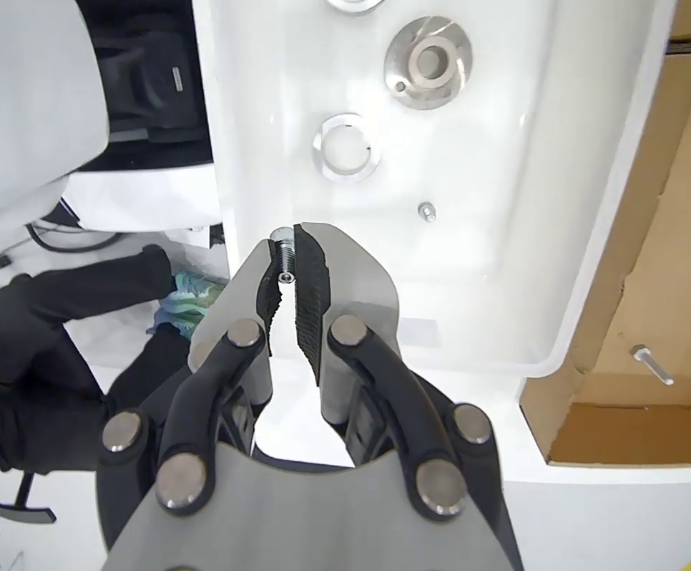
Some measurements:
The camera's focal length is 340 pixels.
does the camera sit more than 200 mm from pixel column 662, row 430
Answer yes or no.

yes

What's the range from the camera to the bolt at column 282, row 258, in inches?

4.8 in

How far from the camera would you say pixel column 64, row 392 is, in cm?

83.8 cm

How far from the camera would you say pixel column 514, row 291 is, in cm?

30.4 cm

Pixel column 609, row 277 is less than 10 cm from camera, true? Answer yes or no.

no

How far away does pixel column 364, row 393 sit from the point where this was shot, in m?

0.083 m

